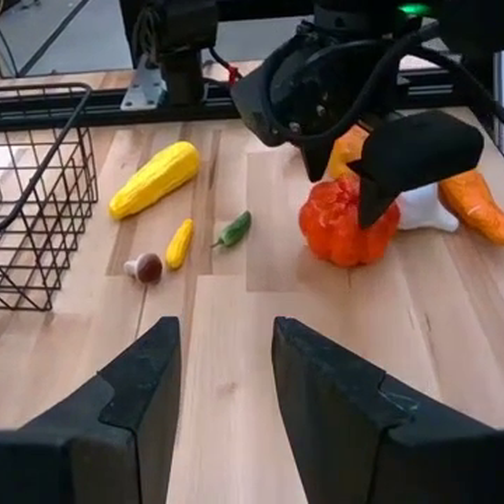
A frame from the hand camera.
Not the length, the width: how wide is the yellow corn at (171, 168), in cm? Somewhere near 3.7 cm.
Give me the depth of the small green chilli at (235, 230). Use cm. Roughly 43.1 cm.
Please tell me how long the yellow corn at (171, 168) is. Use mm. Around 116 mm, longest side.
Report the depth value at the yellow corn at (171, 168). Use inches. 19.2 in from the camera.
